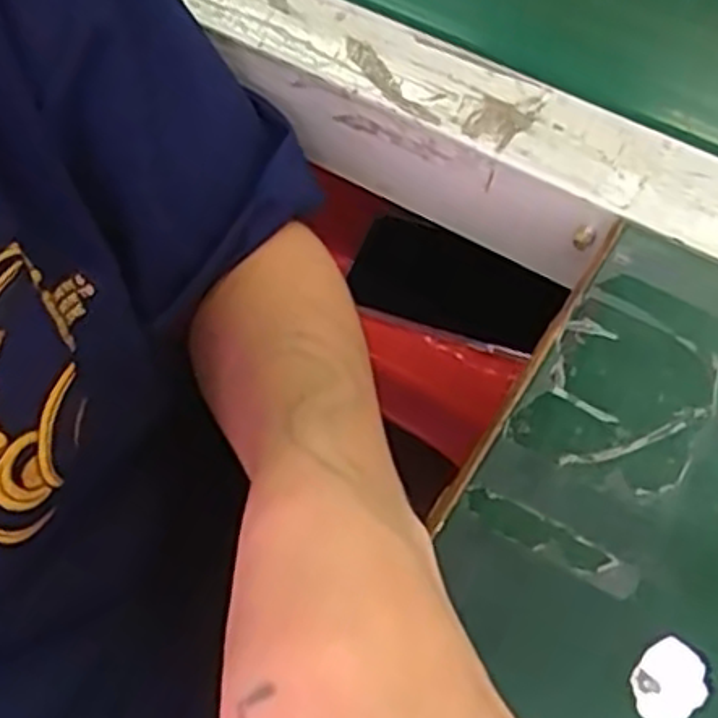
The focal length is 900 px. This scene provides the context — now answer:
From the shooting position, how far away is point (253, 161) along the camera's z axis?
0.32 m

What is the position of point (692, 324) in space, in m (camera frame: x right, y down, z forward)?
(0.102, -0.010, 0.268)

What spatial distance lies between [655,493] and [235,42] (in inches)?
8.94

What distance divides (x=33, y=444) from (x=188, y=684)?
121mm

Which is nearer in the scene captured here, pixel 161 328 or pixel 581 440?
pixel 581 440

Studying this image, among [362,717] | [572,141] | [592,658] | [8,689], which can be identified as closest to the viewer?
[362,717]

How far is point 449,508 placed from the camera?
0.26 meters

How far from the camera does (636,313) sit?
0.894ft

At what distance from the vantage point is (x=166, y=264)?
0.986 ft

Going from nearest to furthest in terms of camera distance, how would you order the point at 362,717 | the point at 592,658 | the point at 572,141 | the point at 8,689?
1. the point at 362,717
2. the point at 592,658
3. the point at 8,689
4. the point at 572,141

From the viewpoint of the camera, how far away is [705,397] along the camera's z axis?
0.843ft

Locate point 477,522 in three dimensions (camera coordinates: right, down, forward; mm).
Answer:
(33, 45, 251)

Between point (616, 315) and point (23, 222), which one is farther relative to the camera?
point (616, 315)

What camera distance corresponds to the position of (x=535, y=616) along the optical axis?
0.792ft

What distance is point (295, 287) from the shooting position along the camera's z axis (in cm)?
31.5

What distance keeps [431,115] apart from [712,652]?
0.633 feet

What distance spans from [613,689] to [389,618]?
0.08 metres

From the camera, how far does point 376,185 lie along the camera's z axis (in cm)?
36.5

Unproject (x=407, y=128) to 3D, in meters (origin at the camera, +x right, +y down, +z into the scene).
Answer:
(0.018, -0.084, 0.321)

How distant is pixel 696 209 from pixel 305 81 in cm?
15.1

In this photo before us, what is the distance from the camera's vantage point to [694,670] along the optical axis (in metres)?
0.23

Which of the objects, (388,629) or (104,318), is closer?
(388,629)
